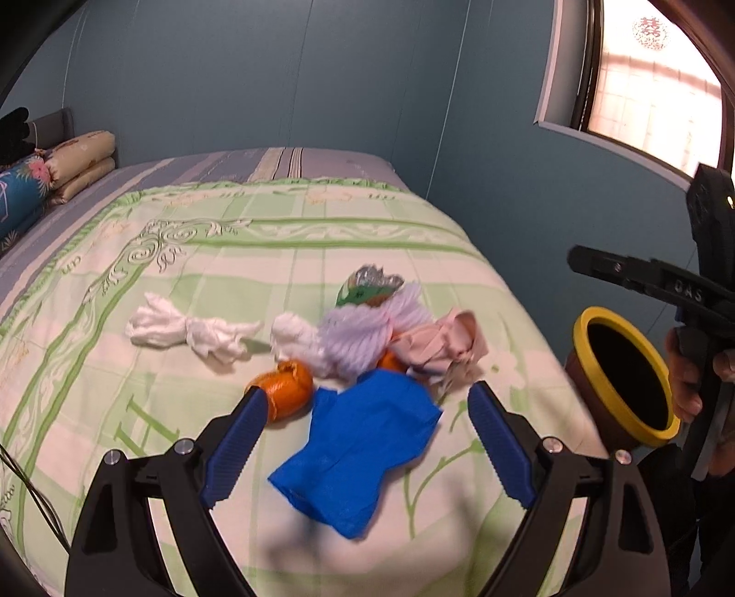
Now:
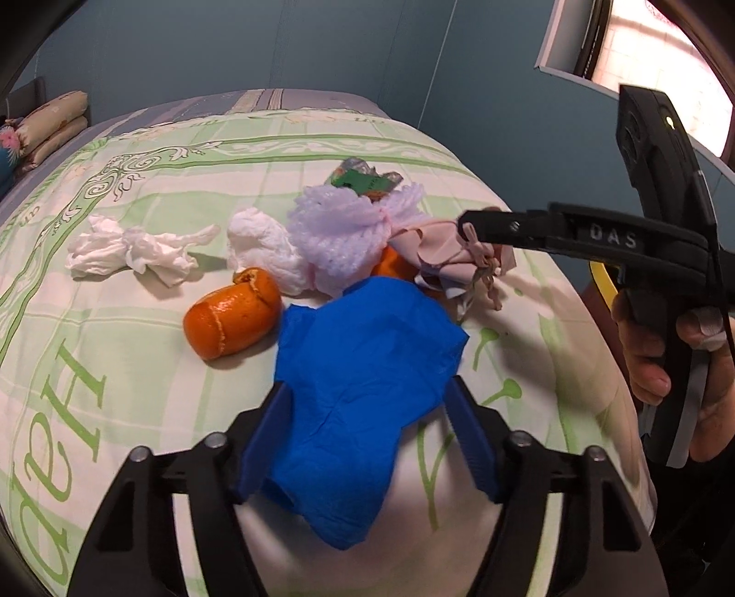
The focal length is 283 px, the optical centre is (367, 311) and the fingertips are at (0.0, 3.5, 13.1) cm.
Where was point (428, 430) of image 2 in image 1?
[413, 472]
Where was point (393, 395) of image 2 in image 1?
[385, 450]
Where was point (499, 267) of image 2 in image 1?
[470, 358]
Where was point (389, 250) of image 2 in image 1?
[389, 350]
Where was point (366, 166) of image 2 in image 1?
[375, 270]
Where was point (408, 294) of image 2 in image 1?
[400, 383]
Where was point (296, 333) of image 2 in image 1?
[323, 409]
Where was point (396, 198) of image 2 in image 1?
[398, 300]
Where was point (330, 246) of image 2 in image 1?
[348, 352]
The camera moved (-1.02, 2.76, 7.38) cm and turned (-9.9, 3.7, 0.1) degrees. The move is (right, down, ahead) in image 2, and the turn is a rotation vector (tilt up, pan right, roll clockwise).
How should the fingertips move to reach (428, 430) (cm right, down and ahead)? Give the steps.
Match in image 1: (413, 472)
Lens distortion: noticeable, but triangulation still works here
With the camera's turn undone = (413, 472) rotated by (9.9, -3.7, -0.1) degrees = (392, 411)
Parallax in x = 392 - 428 = -36 px
Pixels from centre = 392 - 367 = 25 px
Depth = (focal length * move right - pixels from centre * move ahead) / parallax = (283 * (-1.02) - 25 * 7.38) / (-36) = (-288.66 - 184.5) / (-36) = -473.16 / (-36) = 13.1 cm
Right of the camera ~ 3.0 cm
Down from the camera ~ 5.9 cm
From the fingertips = (right, down, depth) - fingertips = (3.0, 5.9, 13.1) - (0.0, 3.5, 13.1) = (3.0, 2.4, 0.0) cm
If I closed now, would that point be between the fingertips? no
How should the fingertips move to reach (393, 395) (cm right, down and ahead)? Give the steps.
Match in image 1: (385, 450)
Lens distortion: small
With the camera's turn undone = (385, 450) rotated by (9.9, -3.7, -0.1) degrees = (366, 393)
Parallax in x = 366 - 393 = -27 px
Pixels from centre = 366 - 367 = -1 px
Depth = (focal length * move right - pixels from centre * move ahead) / parallax = (283 * (-1.02) - (-1) * 7.38) / (-27) = (-288.66 - (-7.38)) / (-27) = -281.28 / (-27) = 10.4 cm
Right of the camera = (x - centre x) * depth / focal length = (393 - 367) * 10.4 / 283 = 1.0 cm
Down from the camera = (y - centre y) * depth / focal length = (395 - 311) * 10.4 / 283 = 3.1 cm
From the fingertips = (right, down, depth) - fingertips = (1.0, 3.1, 10.4) - (0.0, 3.5, 13.1) = (1.0, -0.4, -2.7) cm
If I closed now, would that point be between the fingertips? yes
